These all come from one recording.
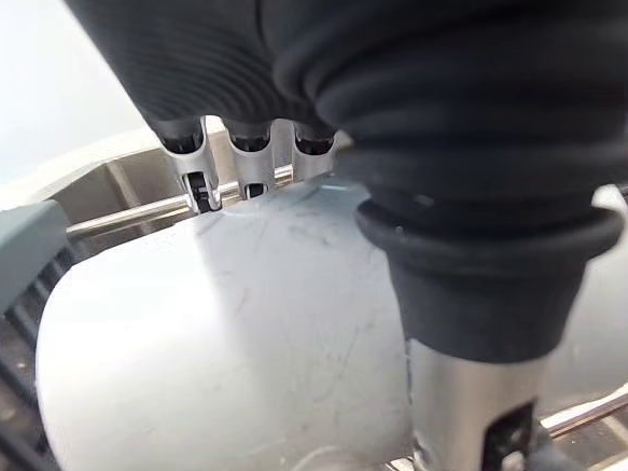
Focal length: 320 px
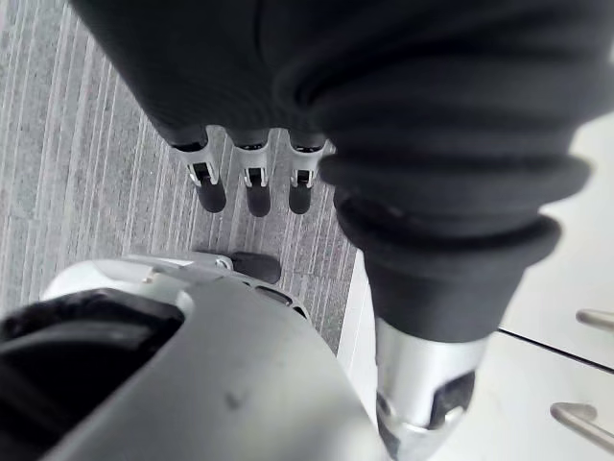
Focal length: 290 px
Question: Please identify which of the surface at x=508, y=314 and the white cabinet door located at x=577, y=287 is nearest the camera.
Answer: white cabinet door located at x=577, y=287

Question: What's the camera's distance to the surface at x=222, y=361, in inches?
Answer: 2.7

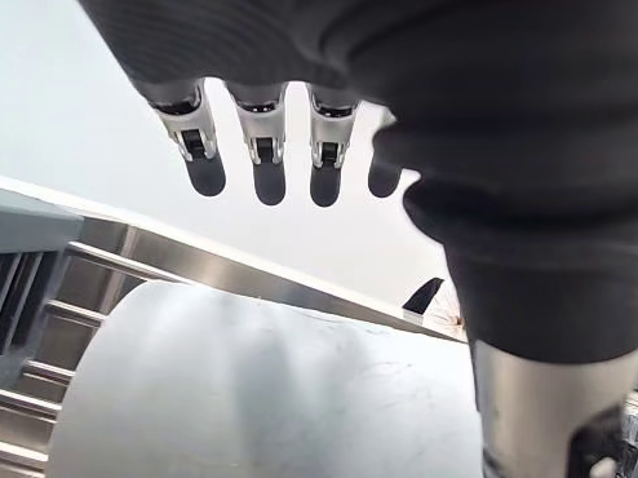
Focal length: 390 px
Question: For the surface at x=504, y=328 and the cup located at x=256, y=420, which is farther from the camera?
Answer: cup located at x=256, y=420

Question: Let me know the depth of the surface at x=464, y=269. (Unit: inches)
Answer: 2.4

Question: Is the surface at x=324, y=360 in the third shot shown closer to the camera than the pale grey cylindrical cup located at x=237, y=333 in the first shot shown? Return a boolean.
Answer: false

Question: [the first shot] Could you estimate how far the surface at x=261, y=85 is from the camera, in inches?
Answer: 3.0

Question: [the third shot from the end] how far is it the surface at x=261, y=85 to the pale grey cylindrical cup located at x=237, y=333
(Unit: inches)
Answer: 2.3

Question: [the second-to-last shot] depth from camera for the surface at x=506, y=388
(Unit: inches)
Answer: 9.5

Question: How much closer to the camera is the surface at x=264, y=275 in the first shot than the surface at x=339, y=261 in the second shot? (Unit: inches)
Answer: 23.0

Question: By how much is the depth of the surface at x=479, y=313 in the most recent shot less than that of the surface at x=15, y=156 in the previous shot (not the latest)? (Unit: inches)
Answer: 18.9

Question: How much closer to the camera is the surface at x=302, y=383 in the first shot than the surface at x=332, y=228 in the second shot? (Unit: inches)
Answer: 22.9

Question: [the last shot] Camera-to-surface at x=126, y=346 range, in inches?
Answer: 4.8

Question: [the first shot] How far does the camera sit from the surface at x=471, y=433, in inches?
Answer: 2.7

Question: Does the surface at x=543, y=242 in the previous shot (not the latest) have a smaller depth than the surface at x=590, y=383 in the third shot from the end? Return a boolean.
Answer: true

